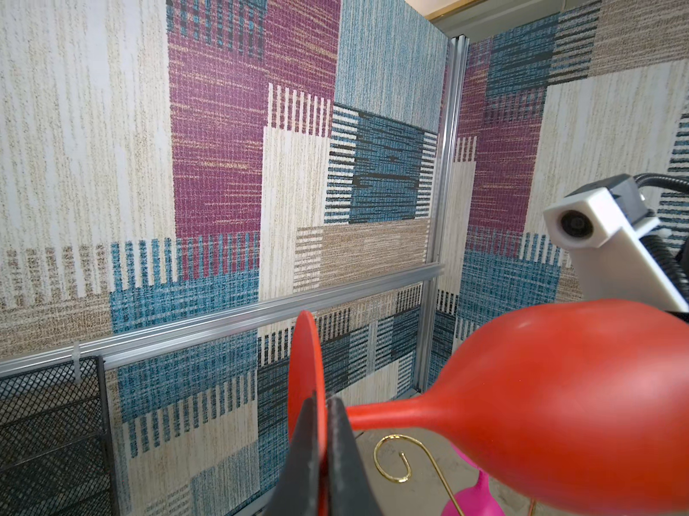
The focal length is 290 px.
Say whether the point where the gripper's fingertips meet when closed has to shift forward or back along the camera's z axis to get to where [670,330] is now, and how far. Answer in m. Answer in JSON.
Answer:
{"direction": "forward", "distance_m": 0.026}

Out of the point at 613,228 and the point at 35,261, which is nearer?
the point at 613,228

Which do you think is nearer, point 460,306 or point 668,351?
point 668,351

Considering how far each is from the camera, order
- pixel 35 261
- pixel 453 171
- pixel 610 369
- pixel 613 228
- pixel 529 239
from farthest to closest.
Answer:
pixel 453 171 > pixel 529 239 > pixel 35 261 > pixel 613 228 > pixel 610 369

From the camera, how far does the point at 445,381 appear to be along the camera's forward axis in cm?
12.5

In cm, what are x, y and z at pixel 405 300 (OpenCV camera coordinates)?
(17.6, 11.8, 87.2)

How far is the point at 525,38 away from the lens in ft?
2.20

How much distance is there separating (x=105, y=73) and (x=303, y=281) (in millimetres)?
409

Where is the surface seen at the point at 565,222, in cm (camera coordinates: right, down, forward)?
(15.7, -2.4, 21.6)

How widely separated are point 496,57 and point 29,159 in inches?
35.56

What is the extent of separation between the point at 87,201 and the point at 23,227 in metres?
0.06

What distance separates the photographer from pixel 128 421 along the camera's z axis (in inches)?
16.07

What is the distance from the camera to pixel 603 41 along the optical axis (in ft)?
1.91

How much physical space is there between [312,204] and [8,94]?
397 millimetres

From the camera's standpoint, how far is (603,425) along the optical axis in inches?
4.03

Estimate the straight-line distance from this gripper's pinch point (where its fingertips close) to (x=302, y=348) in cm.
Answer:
2.7

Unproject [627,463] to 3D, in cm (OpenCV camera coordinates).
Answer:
(9.2, 6.2, 10.1)

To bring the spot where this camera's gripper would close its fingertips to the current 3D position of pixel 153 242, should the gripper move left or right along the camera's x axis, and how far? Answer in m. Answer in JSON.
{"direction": "left", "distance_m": 0.253}

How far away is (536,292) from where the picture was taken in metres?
0.73

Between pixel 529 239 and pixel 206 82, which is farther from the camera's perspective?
pixel 529 239

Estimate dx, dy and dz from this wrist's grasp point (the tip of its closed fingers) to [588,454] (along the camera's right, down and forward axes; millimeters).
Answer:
(86, 12, 6)

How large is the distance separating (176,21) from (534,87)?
0.72 meters

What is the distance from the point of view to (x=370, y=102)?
597 millimetres

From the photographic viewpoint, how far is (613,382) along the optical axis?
107 millimetres

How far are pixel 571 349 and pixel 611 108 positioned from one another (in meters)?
0.71

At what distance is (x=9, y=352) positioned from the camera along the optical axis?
11.89 inches

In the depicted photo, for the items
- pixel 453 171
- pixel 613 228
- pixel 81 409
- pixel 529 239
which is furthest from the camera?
pixel 453 171
